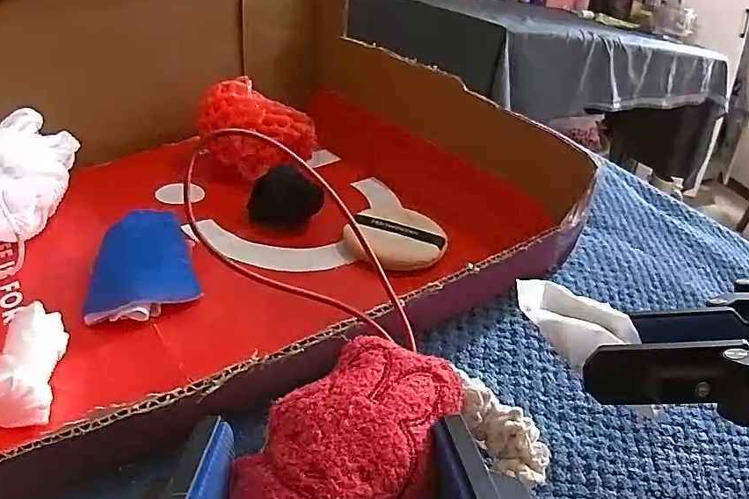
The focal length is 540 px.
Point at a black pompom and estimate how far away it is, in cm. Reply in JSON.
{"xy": [286, 197], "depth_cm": 28.6}
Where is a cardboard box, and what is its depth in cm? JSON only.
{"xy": [119, 54], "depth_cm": 32.6}
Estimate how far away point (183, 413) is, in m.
0.166
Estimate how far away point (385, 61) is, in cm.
35.1
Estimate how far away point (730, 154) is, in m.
2.023
